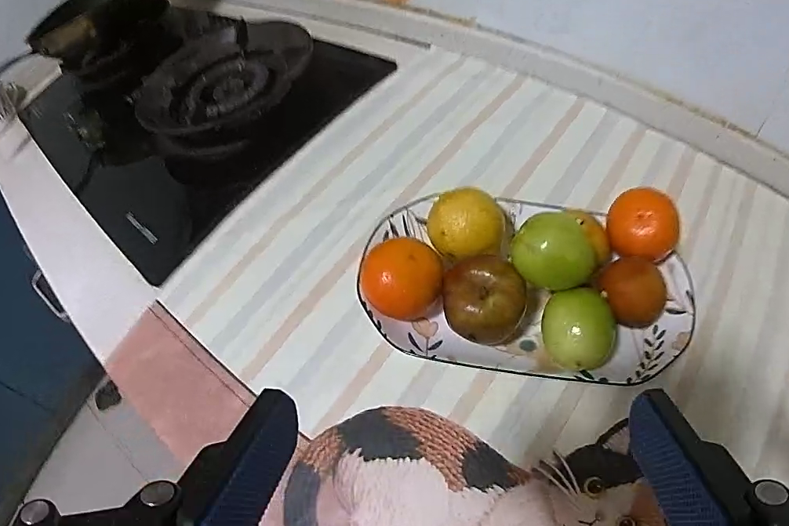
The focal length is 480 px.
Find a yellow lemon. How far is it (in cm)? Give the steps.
Position in the image: (463, 221)
Edges: (427, 228), (504, 216)
Apparent size = sqrt((504 - 427)**2 + (228 - 216)**2) = 78 px
Actual size ~ 6.2 cm
Depth = focal length * actual size / apparent size = 480 * 6.2 / 78 = 38.2 cm
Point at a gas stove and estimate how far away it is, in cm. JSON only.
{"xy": [189, 108], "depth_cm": 52.8}
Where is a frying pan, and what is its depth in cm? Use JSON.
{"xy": [110, 9], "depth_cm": 53.3}
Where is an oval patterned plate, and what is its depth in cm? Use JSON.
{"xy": [642, 352], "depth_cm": 36.2}
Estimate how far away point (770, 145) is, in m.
0.45
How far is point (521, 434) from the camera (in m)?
0.34
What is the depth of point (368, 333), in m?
0.39
